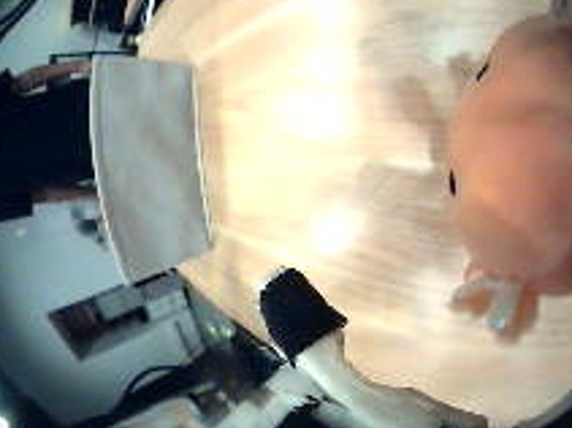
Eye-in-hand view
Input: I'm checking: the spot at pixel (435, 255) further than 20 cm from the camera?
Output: No.
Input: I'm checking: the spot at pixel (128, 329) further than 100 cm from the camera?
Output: Yes.
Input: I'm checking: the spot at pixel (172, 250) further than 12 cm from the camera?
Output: Yes.
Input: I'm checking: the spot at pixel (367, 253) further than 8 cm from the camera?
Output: Yes.
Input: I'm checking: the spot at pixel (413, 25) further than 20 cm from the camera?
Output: No.
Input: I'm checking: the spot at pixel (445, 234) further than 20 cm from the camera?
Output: No.
